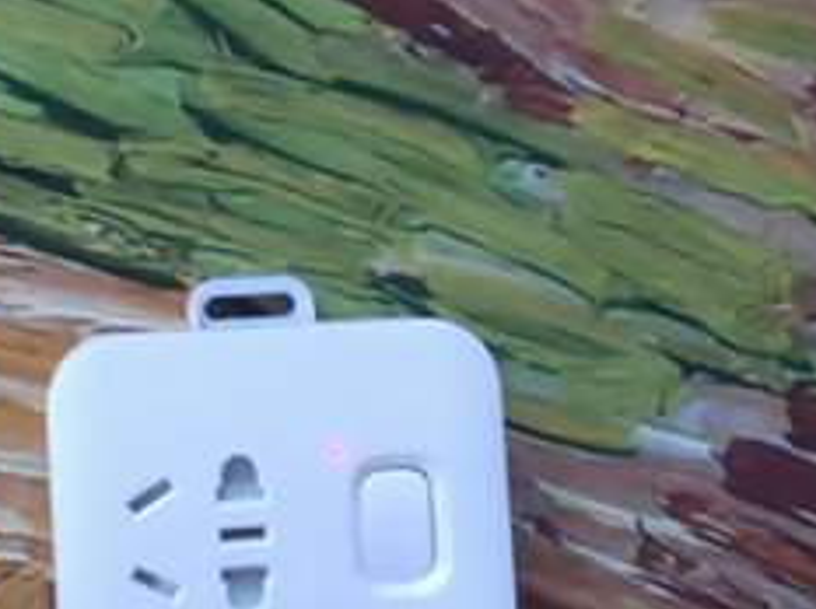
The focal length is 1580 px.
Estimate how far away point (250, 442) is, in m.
0.250
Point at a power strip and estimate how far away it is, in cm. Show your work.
Pixel: (281, 474)
Endpoints: (56, 548), (507, 520)
Size in the image = √((507 - 56)² + (548 - 520)²) = 452 px
Physical size ≈ 7.2 cm
Depth = focal length × physical size / size in the image = 1580 × 7.2 / 452 = 25.2 cm
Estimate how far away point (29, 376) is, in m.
0.276
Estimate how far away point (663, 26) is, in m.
0.283
